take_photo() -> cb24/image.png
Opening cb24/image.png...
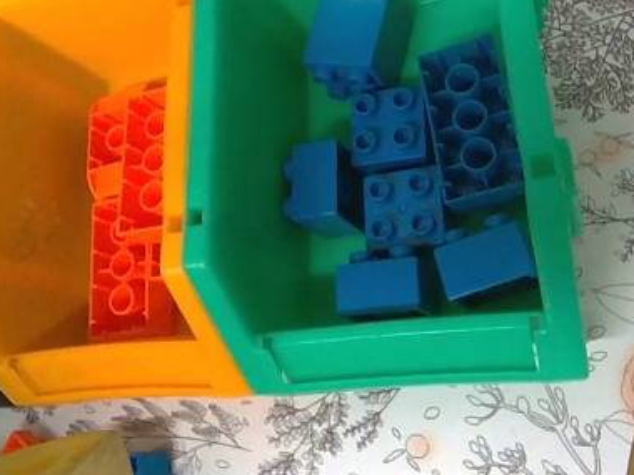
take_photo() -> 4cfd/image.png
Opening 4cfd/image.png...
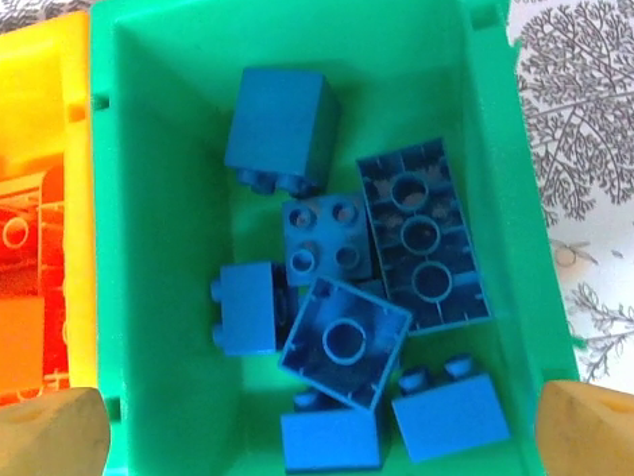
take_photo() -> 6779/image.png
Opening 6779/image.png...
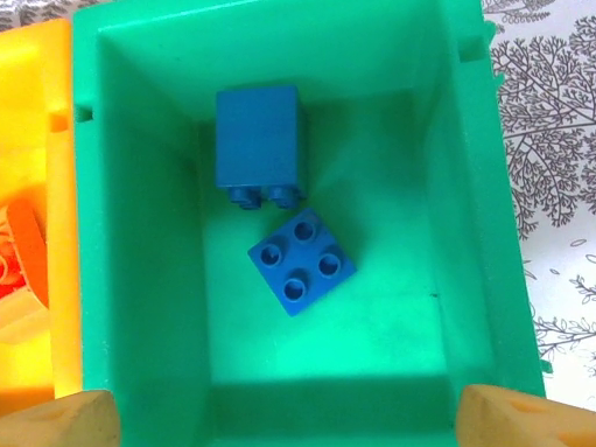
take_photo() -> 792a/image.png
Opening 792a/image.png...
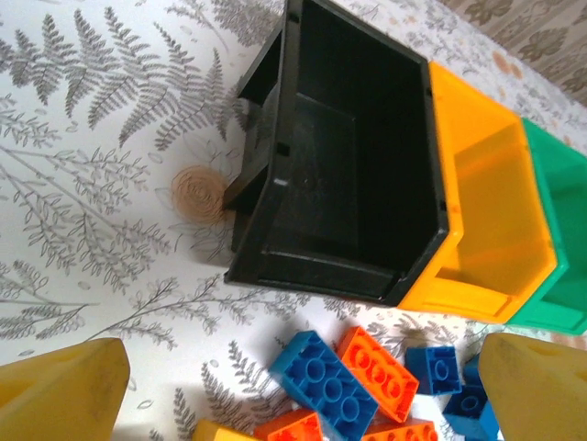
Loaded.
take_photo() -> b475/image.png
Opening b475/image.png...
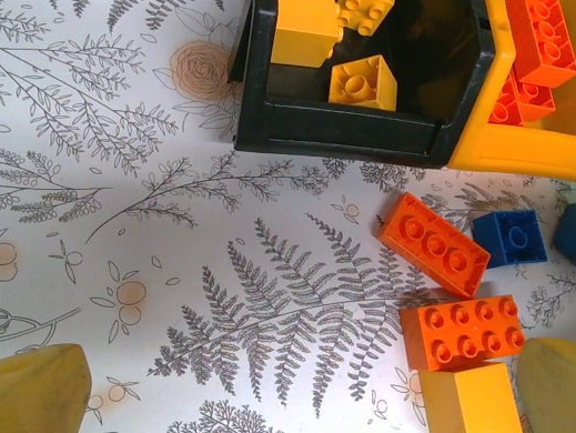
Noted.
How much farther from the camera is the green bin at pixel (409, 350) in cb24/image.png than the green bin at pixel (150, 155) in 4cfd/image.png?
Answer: 5.2 centimetres
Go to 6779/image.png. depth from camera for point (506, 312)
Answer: about 11.1 centimetres
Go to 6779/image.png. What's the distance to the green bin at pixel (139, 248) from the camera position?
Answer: about 14.5 centimetres
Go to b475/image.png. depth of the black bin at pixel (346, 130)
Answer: about 21.7 centimetres
